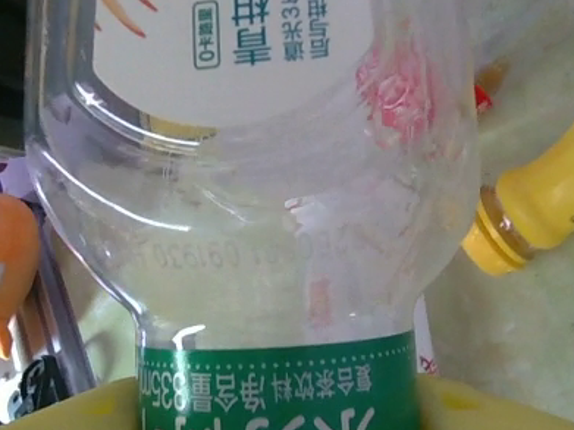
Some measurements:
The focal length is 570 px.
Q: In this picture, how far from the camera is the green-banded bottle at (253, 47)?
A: about 7.8cm
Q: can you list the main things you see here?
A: a clear plastic bottle, a yellow object on the right, an orange object on the left
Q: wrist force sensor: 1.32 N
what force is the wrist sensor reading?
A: 1.32 N
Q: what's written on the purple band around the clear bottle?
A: the band is green, not purple; it has chinese text
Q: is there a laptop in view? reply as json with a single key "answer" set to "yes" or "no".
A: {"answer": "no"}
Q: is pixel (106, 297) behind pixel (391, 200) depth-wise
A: yes
